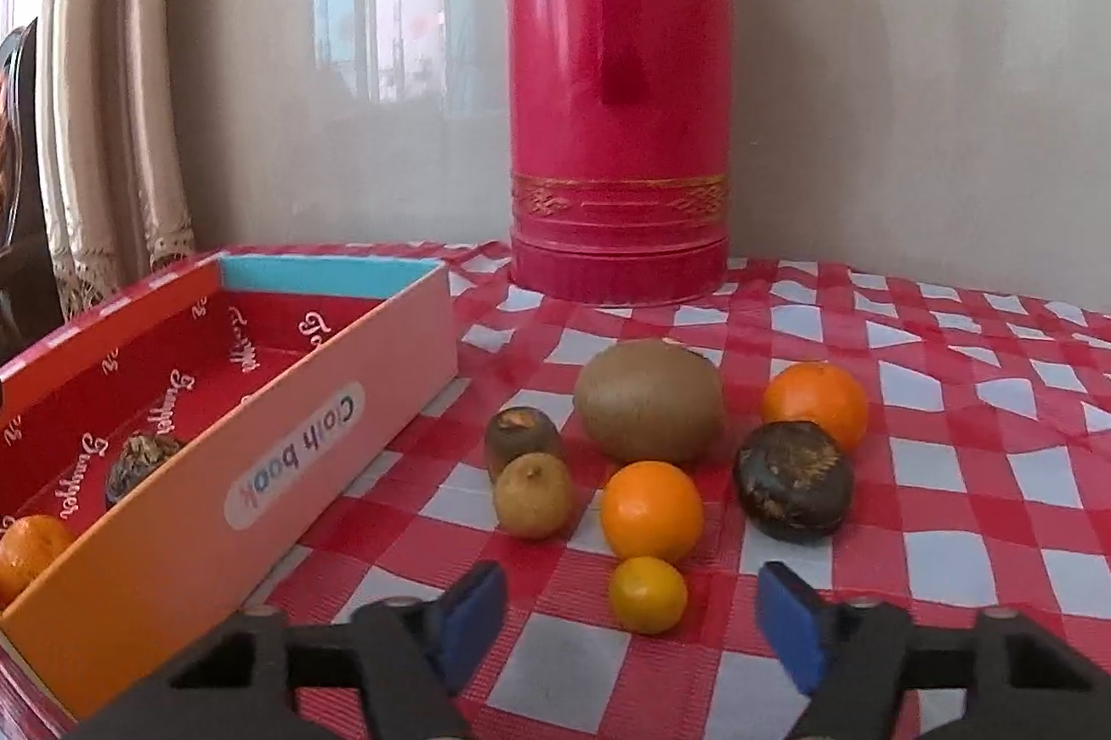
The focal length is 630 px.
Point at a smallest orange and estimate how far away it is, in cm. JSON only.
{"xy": [647, 594], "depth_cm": 16.3}
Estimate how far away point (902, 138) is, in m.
0.417
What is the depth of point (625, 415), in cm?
22.4
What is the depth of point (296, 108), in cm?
51.6
